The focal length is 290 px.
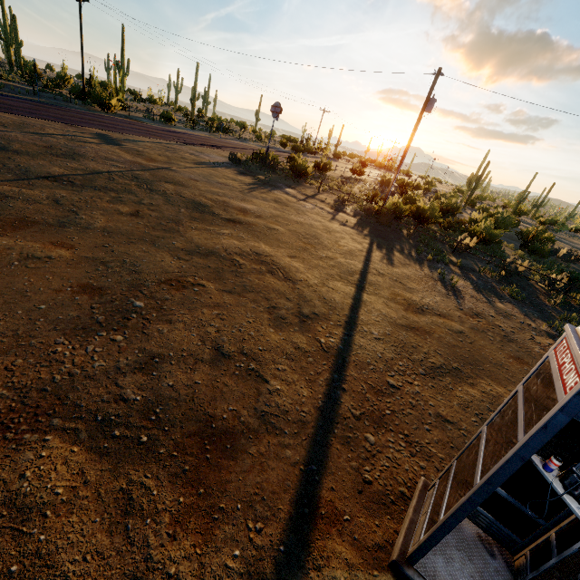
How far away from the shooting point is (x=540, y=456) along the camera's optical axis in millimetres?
2830

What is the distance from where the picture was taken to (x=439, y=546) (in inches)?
121

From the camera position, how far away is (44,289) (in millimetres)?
5086

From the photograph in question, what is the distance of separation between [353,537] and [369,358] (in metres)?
3.17

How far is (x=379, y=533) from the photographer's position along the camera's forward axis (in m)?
3.16

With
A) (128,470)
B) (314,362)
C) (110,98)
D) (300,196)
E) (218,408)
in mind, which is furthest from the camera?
(110,98)

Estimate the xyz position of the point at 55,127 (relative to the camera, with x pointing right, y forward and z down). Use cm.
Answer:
(-1246, 1542, -865)

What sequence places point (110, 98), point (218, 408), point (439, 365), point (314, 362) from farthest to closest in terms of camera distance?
point (110, 98) → point (439, 365) → point (314, 362) → point (218, 408)

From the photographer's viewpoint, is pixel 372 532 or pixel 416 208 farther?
pixel 416 208

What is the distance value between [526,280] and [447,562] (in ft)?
56.5

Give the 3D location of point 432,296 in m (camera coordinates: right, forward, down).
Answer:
(4.80, 9.75, 0.23)

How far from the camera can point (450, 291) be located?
10.7 meters

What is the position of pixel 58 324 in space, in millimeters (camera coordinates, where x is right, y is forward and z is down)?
(-3593, 4500, 541)

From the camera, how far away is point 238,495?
313 centimetres

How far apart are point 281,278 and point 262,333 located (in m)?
2.50

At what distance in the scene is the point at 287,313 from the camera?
6.45m

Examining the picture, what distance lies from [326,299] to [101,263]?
17.1ft

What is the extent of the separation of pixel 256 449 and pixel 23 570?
2158 millimetres

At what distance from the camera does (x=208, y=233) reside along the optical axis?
913 centimetres

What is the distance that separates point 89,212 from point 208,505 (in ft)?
27.0

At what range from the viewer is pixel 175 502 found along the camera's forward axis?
292 cm

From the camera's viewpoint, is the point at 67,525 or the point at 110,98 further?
the point at 110,98

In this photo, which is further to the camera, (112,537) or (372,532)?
(372,532)
